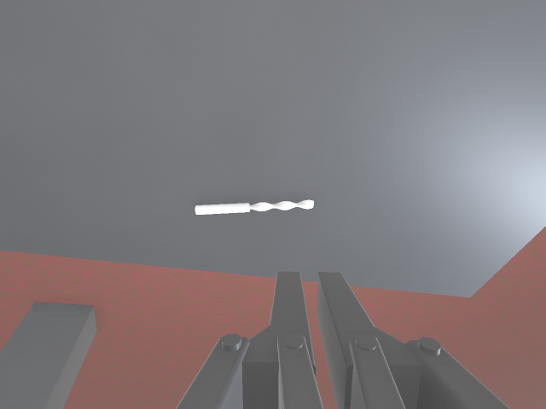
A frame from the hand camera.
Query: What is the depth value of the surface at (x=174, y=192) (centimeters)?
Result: 15 centimeters
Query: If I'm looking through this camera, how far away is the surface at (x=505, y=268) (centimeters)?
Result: 150 centimeters
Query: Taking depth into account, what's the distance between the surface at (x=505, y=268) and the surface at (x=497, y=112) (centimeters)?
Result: 182 centimeters
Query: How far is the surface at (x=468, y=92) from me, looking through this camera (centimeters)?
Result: 14 centimeters
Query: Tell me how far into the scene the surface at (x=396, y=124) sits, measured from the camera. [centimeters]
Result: 14 centimeters
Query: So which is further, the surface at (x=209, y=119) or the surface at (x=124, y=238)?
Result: The surface at (x=124, y=238)
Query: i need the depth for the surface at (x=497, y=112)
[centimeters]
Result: 15 centimeters
